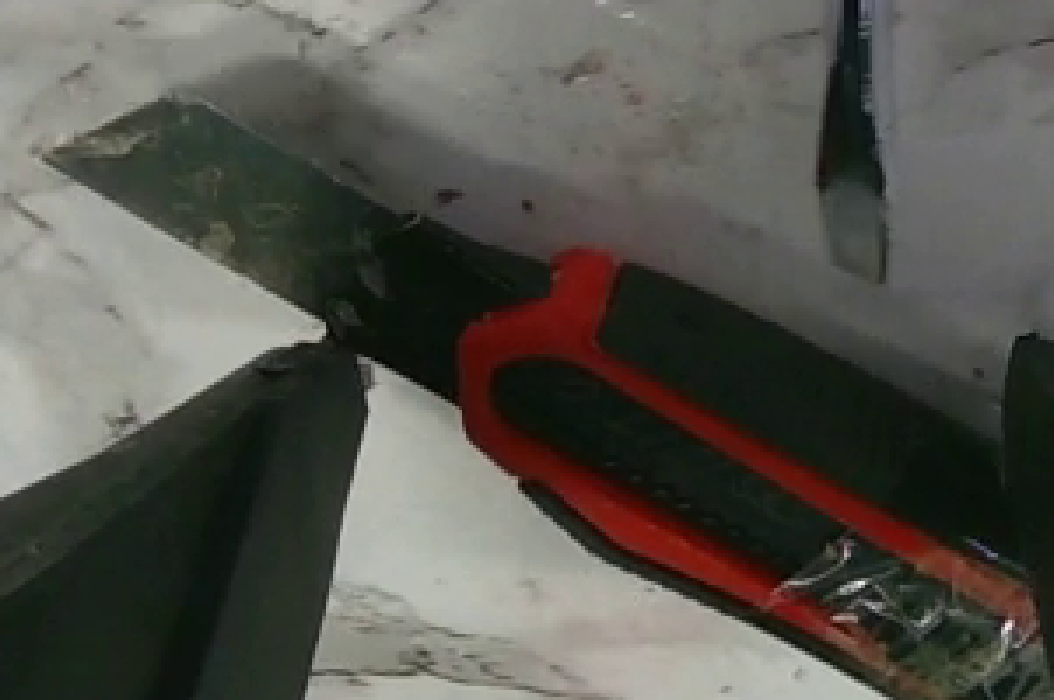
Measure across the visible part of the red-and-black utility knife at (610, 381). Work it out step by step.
Real span ≈ 2.8 cm
Opposite edges: (543, 507), (667, 276)
Apparent span = √((667 - 543)² + (507 - 276)²) = 262 px
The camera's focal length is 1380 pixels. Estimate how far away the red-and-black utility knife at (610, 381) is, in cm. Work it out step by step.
Distance = focal length × real span / apparent span = 1380 × 2.8 / 262 = 14.7 cm
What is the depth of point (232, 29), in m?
0.141
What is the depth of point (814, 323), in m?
0.152
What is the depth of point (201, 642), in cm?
10.7
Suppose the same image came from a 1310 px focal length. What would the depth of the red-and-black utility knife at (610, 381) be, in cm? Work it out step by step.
Distance = focal length × real span / apparent span = 1310 × 2.8 / 262 = 14.0 cm
